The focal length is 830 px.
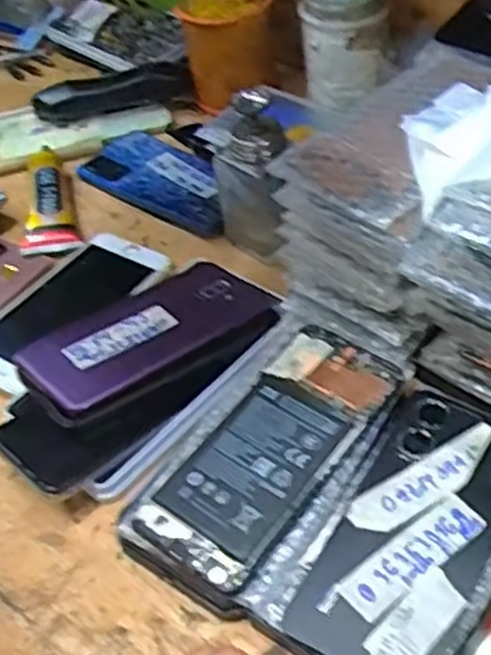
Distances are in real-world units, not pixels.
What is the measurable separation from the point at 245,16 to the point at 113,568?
455 millimetres

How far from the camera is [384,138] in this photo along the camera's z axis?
0.48 meters

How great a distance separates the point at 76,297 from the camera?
603mm

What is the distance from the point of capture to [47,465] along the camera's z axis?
485 mm

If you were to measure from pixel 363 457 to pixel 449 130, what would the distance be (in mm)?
190

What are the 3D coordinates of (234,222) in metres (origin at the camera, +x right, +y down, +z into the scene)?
(-0.008, -0.078, 0.614)

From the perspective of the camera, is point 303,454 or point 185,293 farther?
point 185,293

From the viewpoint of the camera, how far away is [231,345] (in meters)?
0.53

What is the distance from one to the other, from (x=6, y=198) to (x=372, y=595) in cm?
42.8

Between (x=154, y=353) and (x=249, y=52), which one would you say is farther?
(x=249, y=52)

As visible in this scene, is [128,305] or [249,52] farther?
[249,52]

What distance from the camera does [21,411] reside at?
1.658 ft

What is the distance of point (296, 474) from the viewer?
1.453 feet

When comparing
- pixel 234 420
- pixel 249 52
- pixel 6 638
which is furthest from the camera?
pixel 249 52

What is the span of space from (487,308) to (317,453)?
0.12 m

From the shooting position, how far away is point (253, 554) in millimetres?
418

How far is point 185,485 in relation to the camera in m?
0.44

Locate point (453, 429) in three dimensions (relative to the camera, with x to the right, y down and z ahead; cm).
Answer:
(11.4, 5.6, 45.1)

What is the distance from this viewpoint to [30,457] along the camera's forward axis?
0.49m

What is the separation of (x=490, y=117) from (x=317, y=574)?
26.2 centimetres

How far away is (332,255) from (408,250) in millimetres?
78

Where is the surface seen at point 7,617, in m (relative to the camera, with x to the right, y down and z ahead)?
(-0.119, 0.146, 0.434)

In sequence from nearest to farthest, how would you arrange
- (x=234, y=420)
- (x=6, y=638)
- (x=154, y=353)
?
(x=6, y=638)
(x=234, y=420)
(x=154, y=353)
